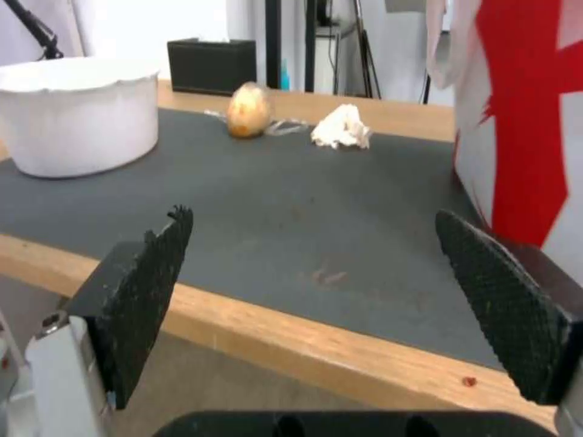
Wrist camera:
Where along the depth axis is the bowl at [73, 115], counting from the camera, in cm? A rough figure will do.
36 cm
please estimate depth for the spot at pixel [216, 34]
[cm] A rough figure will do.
78 cm
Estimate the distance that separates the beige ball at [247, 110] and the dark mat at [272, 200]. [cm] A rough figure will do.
20 cm
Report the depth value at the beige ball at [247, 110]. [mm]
507 mm
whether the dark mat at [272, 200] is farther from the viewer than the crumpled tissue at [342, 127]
no
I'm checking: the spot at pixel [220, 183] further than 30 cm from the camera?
yes
